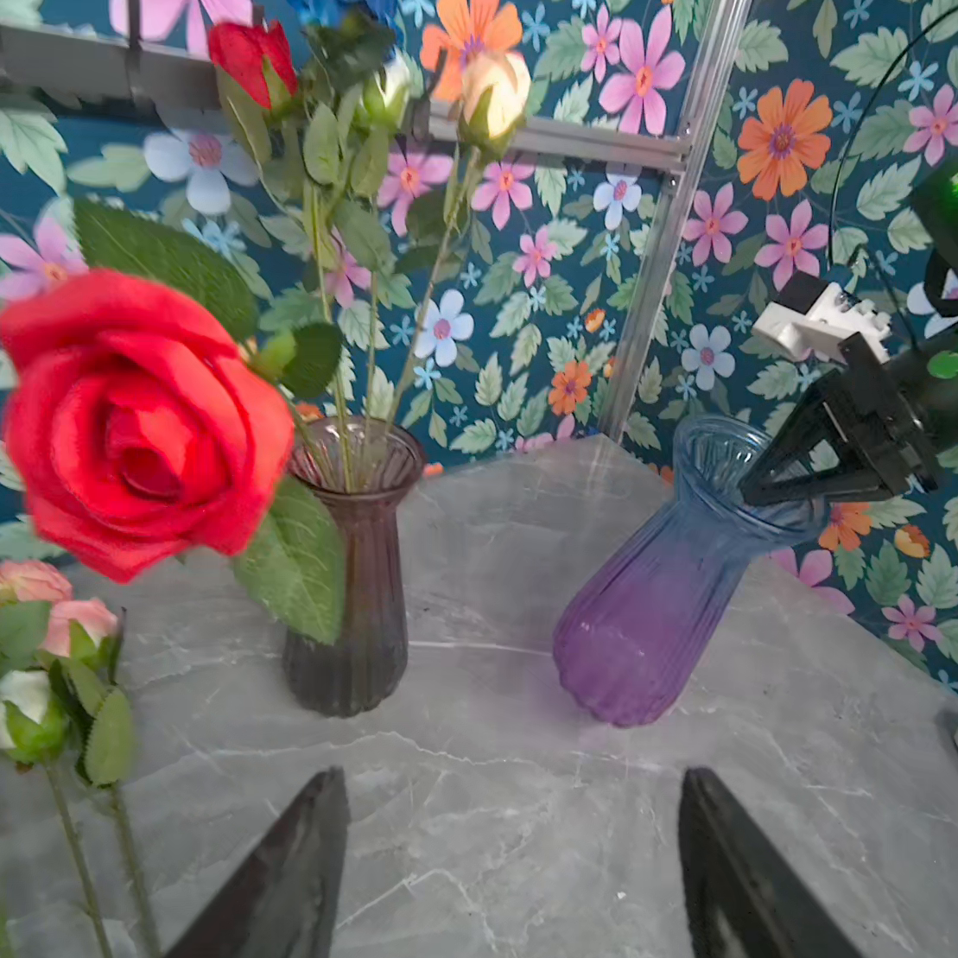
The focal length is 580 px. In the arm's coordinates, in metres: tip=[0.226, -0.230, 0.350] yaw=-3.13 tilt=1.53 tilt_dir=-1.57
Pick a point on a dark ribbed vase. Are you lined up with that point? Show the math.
Dark ribbed vase: at (340, 676)
Going straight down, the gripper lands: below the picture
Gap right in the picture ≈ -0.090 m
Gap up in the picture ≈ 0.265 m
Picture right, in the arm's axes = (cos(yaw), sin(yaw)) = (cos(-3.13), sin(-3.13)) = (-1.000, -0.012)
Picture up, in the arm's axes = (-sin(yaw), cos(yaw)) = (0.012, -1.000)
Move = gap right * picture right + gap up * picture up = -0.090 * (-1.000, -0.012) + 0.265 * (0.012, -1.000) = (0.093, -0.264) m
New position = tip + move = (0.226, -0.230) + (0.093, -0.264) = (0.319, -0.494) m
Length of the move = sqrt(0.093^2 + (-0.264)^2) = 0.280 m
Lined up (within 0.02 m)? 0.280 >= 0.02, so no
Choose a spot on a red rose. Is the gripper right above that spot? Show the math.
Red rose: at (144, 428)
Going straight down, the gripper lands: below the picture
Gap right in the picture ≈ -0.086 m
Gap up in the picture ≈ 0.055 m
Picture right, in the arm's axes = (cos(yaw), sin(yaw)) = (cos(-3.13), sin(-3.13)) = (-1.000, -0.012)
Picture up, in the arm's axes = (-sin(yaw), cos(yaw)) = (0.012, -1.000)
Move = gap right * picture right + gap up * picture up = -0.086 * (-1.000, -0.012) + 0.055 * (0.012, -1.000) = (0.087, -0.054) m
New position = tip + move = (0.226, -0.230) + (0.087, -0.054) = (0.313, -0.284) m
Length of the move = sqrt(0.087^2 + (-0.054)^2) = 0.102 m
Lined up (within 0.02 m)? 0.102 >= 0.02, so no
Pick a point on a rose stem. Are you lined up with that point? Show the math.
Rose stem: at (93, 907)
Going straight down, the gripper lands: below the picture
Gap right in the picture ≈ -0.197 m
Gap up in the picture ≈ 0.123 m
Picture right, in the arm's axes = (cos(yaw), sin(yaw)) = (cos(-3.13), sin(-3.13)) = (-1.000, -0.012)
Picture up, in the arm's axes = (-sin(yaw), cos(yaw)) = (0.012, -1.000)
Move = gap right * picture right + gap up * picture up = -0.197 * (-1.000, -0.012) + 0.123 * (0.012, -1.000) = (0.198, -0.121) m
New position = tip + move = (0.226, -0.230) + (0.198, -0.121) = (0.424, -0.351) m
Length of the move = sqrt(0.198^2 + (-0.121)^2) = 0.232 m
Lined up (within 0.02 m)? 0.232 >= 0.02, so no
